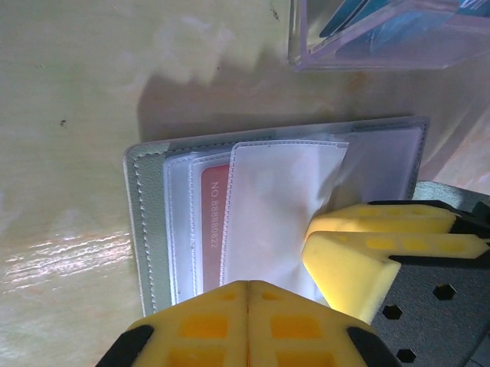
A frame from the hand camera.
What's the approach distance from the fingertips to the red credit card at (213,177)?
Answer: 2.9 cm.
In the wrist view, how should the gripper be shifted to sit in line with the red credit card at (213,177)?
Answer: Left by 1.3 cm, up by 2.0 cm.
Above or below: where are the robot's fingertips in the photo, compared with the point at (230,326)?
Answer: Above.
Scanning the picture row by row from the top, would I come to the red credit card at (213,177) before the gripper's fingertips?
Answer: Yes.
